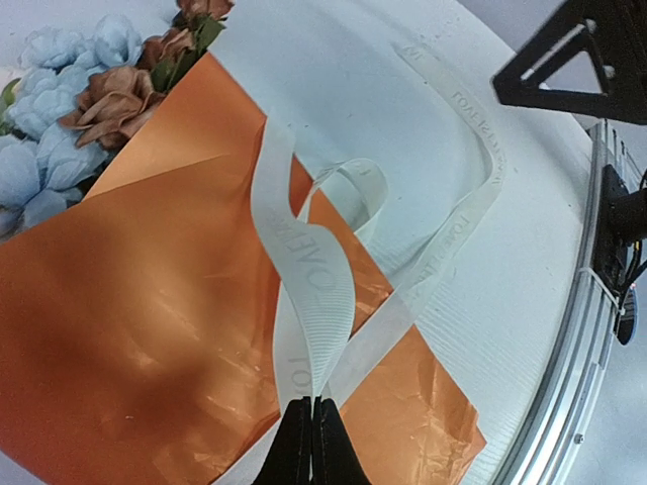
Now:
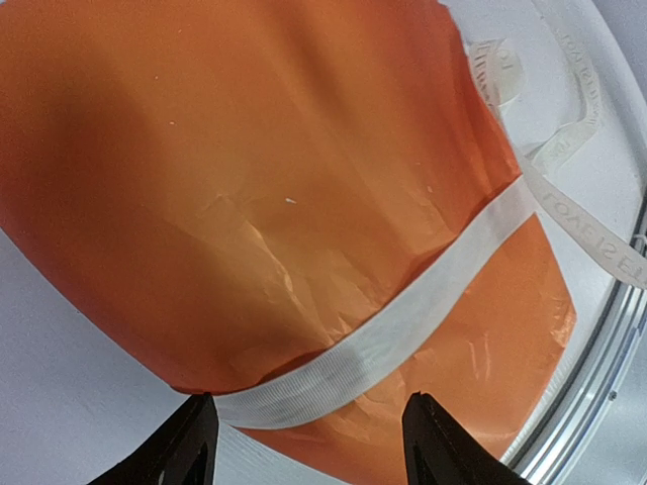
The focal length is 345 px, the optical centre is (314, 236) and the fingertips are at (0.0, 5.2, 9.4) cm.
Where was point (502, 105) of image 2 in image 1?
[370, 221]
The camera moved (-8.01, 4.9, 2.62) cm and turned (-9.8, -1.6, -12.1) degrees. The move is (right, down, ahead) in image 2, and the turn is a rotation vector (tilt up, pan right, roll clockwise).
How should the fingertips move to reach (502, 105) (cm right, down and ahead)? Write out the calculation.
Match in image 1: (370, 221)
Lens distortion: too large to triangulate
Depth by eye: about 21.3 cm
Right of the camera: about 13.7 cm
Down from the camera: about -9.5 cm
From the fingertips = (right, down, depth) - fingertips = (13.7, -9.5, 21.3) - (0.0, 5.2, 9.4) = (13.7, -14.7, 11.9) cm
Between the fingers? no
